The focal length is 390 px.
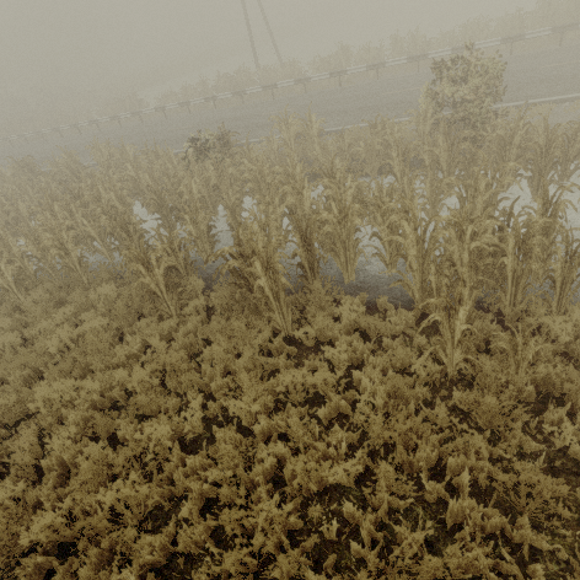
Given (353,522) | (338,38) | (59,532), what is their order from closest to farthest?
(353,522) < (59,532) < (338,38)

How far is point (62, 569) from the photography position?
15.1ft

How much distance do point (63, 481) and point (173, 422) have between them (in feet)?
5.97

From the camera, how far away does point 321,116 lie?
1671cm

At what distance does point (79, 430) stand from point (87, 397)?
53 centimetres

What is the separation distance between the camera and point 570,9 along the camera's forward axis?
17932mm

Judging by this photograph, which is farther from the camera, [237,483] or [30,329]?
[30,329]

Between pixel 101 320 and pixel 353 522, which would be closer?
pixel 353 522

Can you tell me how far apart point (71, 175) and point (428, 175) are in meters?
12.9

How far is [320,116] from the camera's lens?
16756 millimetres

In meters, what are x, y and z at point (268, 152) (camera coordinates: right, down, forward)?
(-0.79, -4.92, 13.82)

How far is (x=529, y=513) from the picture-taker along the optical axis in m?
4.23

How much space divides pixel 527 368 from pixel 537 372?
0.37 meters

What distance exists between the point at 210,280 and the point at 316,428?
497 centimetres

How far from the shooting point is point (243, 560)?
4122 mm

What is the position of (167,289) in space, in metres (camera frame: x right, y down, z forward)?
(-2.45, -0.03, 7.76)

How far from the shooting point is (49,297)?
9.28 meters

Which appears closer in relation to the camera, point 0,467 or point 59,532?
point 59,532

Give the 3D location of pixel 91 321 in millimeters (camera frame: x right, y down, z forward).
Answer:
(-3949, 602, 7687)

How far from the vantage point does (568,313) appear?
18.2ft

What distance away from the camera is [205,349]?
681 cm

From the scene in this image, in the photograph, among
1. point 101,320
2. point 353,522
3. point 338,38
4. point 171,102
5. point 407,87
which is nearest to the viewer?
point 353,522
